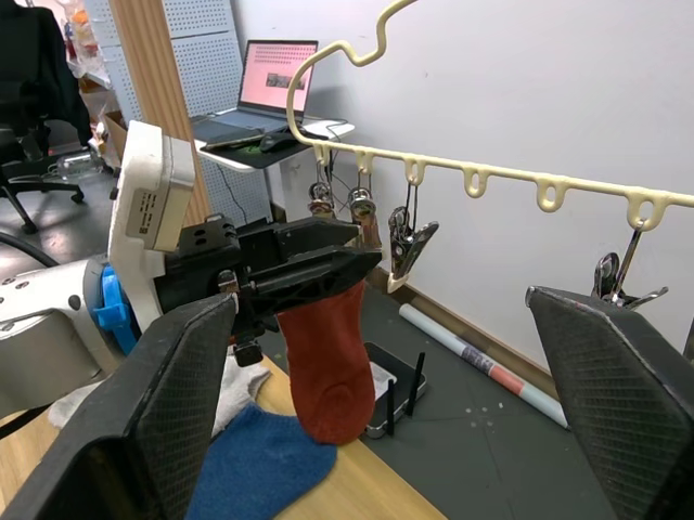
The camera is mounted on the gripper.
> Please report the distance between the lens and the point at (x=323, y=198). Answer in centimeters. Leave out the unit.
23.8
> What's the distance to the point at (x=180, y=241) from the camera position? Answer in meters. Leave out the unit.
0.190
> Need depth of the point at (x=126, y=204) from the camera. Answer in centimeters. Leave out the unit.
14.8
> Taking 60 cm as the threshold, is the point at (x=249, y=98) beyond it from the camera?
yes
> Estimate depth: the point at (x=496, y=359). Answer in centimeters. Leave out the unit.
124.3
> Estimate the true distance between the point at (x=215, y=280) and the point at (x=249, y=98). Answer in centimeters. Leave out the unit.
129.4
